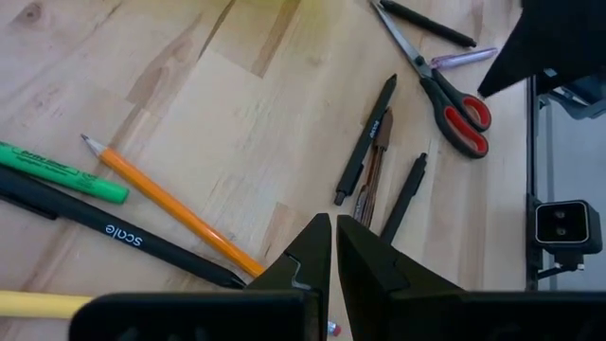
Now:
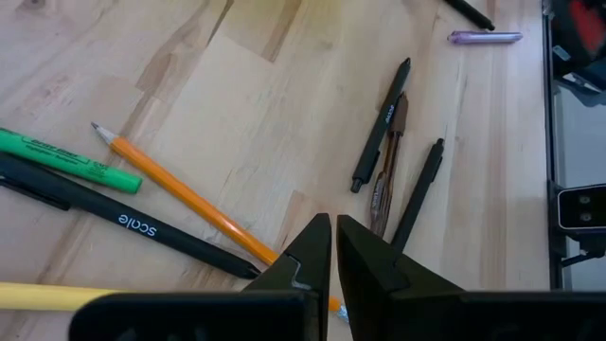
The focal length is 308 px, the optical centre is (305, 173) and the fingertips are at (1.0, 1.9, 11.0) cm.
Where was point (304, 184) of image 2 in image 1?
[288, 196]
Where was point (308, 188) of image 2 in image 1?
[291, 200]
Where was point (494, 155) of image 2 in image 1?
[476, 169]
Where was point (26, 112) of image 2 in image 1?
[18, 123]
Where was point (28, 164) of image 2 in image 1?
[18, 174]
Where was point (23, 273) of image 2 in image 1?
[9, 280]
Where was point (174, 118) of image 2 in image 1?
[163, 131]
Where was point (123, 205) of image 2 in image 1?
[110, 215]
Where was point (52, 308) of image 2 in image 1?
[38, 314]
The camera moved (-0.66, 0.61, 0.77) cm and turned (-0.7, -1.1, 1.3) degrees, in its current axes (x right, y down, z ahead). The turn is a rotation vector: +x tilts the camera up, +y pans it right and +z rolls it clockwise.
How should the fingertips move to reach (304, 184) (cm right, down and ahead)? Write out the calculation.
In image 1: (288, 196)
Lens distortion: small
Without the rotation = (288, 196) rotated by (0.7, 1.1, -1.3) degrees = (294, 193)
Parallax in x = 294 − 304 = -10 px
Pixels from centre = 294 − 305 = -11 px
Depth = (focal length × move right − pixels from centre × move ahead) / parallax = (308 × (-0.66) − (-11) × 0.77) / (-10) = (-203.28 − (-8.47)) / (-10) = -194.81 / (-10) = 19.5 cm
Right of the camera = (x − centre x) × depth / focal length = (304 − 305) × 19.5 / 308 = -0.1 cm
Down from the camera = (y − centre y) × depth / focal length = (184 − 173) × 19.5 / 308 = 0.7 cm
From the fingertips = (right, down, depth) − fingertips = (-0.1, 0.7, 19.5) − (1.0, 1.9, 11.0) = (-1.1, -1.2, 8.5) cm
Between the fingers? no
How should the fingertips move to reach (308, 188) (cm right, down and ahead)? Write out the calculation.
In image 1: (291, 200)
Lens distortion: small
Without the rotation = (291, 200) rotated by (0.7, 1.1, -1.3) degrees = (298, 196)
Parallax in x = 298 − 308 = -10 px
Pixels from centre = 298 − 305 = -7 px
Depth = (focal length × move right − pixels from centre × move ahead) / parallax = (308 × (-0.66) − (-7) × 0.77) / (-10) = (-203.28 − (-5.39)) / (-10) = -197.89 / (-10) = 19.8 cm
Right of the camera = (x − centre x) × depth / focal length = (308 − 305) × 19.8 / 308 = 0.2 cm
Down from the camera = (y − centre y) × depth / focal length = (188 − 173) × 19.8 / 308 = 1.0 cm
From the fingertips = (right, down, depth) − fingertips = (0.2, 1.0, 19.8) − (1.0, 1.9, 11.0) = (-0.8, -0.9, 8.8) cm
Between the fingers? no
